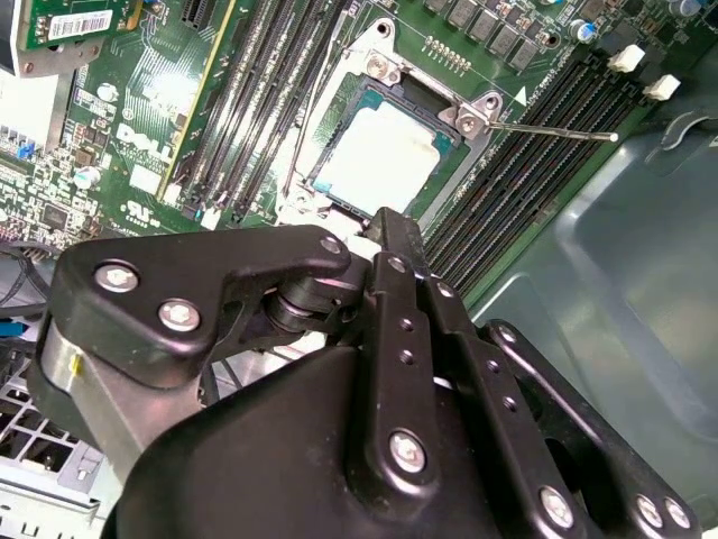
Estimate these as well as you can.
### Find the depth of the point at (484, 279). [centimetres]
Its depth is about 24.3 centimetres.

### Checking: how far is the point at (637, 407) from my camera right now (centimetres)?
It's about 14.4 centimetres away.

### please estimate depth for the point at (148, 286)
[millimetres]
74 millimetres.

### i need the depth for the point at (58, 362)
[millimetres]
Approximately 74 millimetres.

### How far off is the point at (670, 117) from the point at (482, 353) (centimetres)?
~15.7 centimetres

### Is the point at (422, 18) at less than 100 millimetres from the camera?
nope

